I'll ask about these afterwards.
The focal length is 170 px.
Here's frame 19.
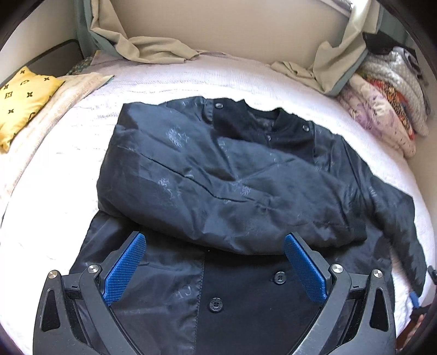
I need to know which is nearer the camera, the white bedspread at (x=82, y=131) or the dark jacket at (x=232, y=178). The dark jacket.
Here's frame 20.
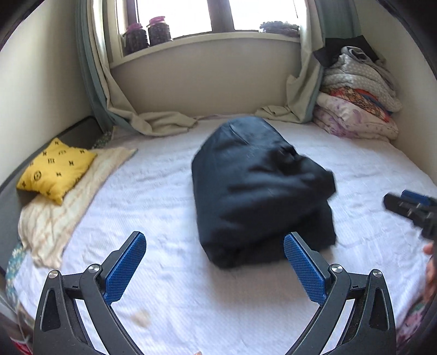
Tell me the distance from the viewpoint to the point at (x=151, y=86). 33.5 in.
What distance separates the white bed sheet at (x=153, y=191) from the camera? 19.7 in.
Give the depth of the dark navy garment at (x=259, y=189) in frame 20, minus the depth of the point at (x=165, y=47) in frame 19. -11.3 in.
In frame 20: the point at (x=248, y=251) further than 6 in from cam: Yes.
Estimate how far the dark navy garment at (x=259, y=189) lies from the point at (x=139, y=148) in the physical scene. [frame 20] 28.2 in.
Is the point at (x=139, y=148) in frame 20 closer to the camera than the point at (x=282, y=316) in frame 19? No.
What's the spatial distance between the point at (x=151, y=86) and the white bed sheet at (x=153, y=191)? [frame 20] 29.4 in.
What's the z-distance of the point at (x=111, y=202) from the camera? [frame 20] 18.8 in.
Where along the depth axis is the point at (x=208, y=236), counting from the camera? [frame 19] 6.3 in.
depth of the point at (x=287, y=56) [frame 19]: 23.6 in.
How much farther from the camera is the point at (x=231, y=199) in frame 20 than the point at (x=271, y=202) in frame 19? 2.2 in.
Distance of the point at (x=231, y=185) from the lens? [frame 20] 10.1 in.
